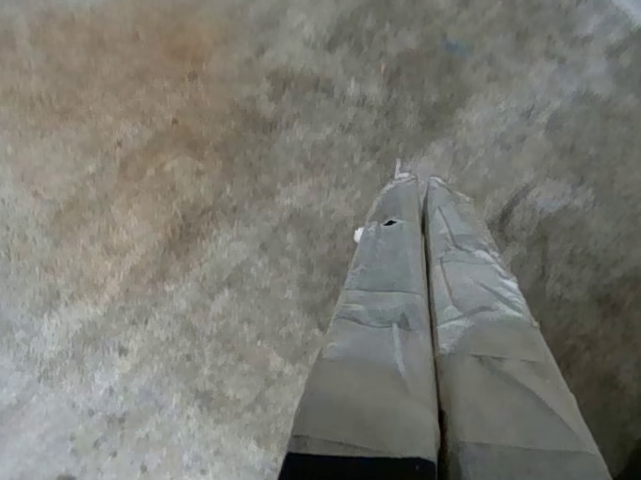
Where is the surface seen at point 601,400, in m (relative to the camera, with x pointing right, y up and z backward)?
(0.266, -0.152, -0.562)

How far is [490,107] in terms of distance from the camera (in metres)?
0.555

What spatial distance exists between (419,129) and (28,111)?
0.358 meters

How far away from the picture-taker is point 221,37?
0.562 m

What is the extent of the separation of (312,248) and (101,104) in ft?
0.765

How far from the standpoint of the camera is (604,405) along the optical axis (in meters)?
0.562

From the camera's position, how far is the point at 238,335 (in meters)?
0.572

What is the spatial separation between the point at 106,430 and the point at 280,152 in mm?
304

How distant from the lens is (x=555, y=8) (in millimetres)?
549

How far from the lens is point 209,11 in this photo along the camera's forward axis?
562mm

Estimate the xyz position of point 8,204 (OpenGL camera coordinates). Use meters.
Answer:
(-0.283, 0.033, -0.576)

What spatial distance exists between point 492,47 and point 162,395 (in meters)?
0.445

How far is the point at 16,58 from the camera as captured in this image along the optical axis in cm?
57.0

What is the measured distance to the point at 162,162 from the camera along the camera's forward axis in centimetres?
56.8

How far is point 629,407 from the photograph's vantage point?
56.1 centimetres

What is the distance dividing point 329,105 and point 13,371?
14.98 inches

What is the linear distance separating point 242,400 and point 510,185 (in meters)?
0.319

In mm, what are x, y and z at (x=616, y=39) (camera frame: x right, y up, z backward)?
(277, 188, -547)
